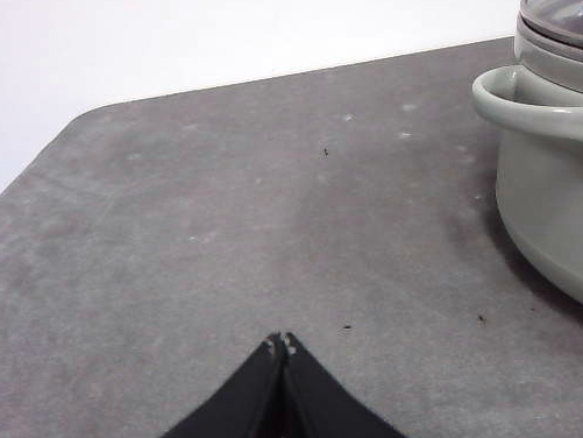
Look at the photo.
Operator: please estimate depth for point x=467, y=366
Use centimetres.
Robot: ~26.7 cm
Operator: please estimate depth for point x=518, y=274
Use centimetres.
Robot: ~32.0 cm
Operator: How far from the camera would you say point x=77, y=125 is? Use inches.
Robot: ~29.1 in
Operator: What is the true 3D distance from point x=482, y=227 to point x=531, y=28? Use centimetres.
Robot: ~14.6 cm
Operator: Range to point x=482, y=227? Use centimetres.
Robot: ~36.8 cm
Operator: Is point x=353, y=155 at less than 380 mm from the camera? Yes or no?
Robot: No
